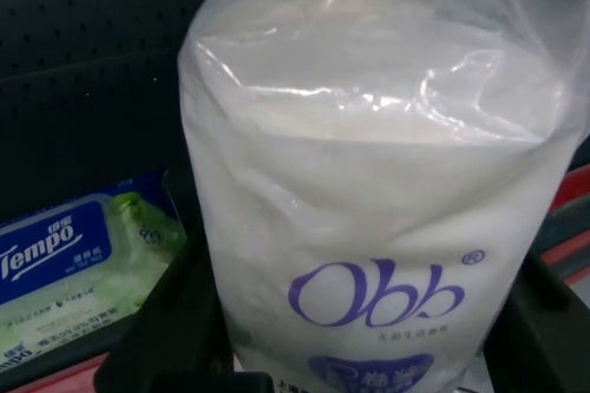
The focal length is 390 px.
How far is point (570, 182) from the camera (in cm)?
45.1
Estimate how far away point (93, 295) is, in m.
0.269
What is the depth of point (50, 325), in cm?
26.2
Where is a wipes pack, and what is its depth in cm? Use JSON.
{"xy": [54, 273], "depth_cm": 27.0}
